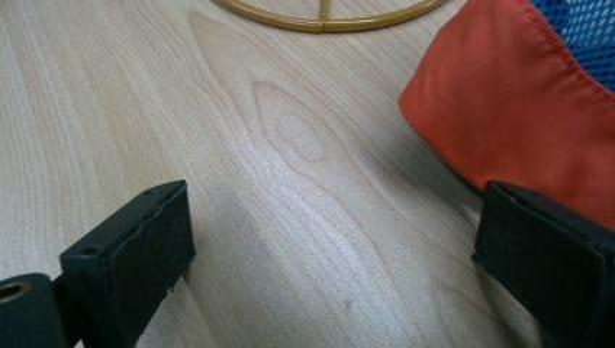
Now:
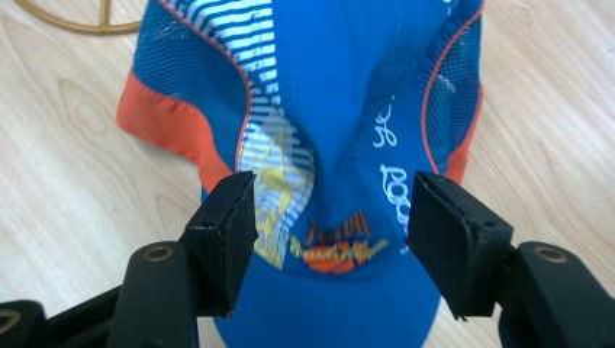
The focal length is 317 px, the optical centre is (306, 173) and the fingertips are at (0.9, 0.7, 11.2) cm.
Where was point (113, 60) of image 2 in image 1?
[336, 61]
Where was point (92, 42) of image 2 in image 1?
[304, 41]
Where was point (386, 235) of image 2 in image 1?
out of view
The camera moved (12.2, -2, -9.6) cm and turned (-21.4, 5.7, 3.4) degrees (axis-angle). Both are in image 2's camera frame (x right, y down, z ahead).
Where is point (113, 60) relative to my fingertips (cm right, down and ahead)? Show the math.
In image 1: (336, 61)
Lens distortion: small
Corrected for the turn = (336, 61) rotated by (21.4, -5.7, -3.4) degrees = (295, -101)
Parallax in x = 295 - 113 = 182 px
Pixels from centre = 295 - 306 = -11 px
Depth = (focal length * move right - pixels from centre * move ahead) / parallax = (317 * 12.2 - (-11) * (-9.6)) / 182 = (3867.4 - 105.6) / 182 = 3761.8 / 182 = 20.7 cm
Right of the camera ≈ -12.8 cm
Down from the camera ≈ -7.5 cm
Offset = (right, down, depth) - fingertips = (-12.8, -7.5, 20.7) - (0.9, 0.7, 11.2) = (-13.7, -8.2, 9.5) cm
If I closed now, would that point be between the fingertips? no
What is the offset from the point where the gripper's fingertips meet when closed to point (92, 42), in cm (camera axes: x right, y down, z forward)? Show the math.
In image 1: (304, 41)
Lens distortion: small
Corrected for the turn = (304, 41) rotated by (21.4, -5.7, -3.4) degrees = (252, -134)
Parallax in y = -134 - 42 = -176 px
Pixels from centre = -134 - 173 = -307 px
Depth = (focal length * move down - pixels from centre * move ahead) / parallax = (317 * (-2) - (-307) * (-9.6)) / (-176) = (-634 - 2947.2) / (-176) = -3581.2 / (-176) = 20.3 cm
Right of the camera ≈ -13.9 cm
Down from the camera ≈ -8.5 cm
Offset = (right, down, depth) - fingertips = (-13.9, -8.5, 20.3) - (0.9, 0.7, 11.2) = (-14.8, -9.2, 9.1) cm
If I closed now, would that point be between the fingertips? no
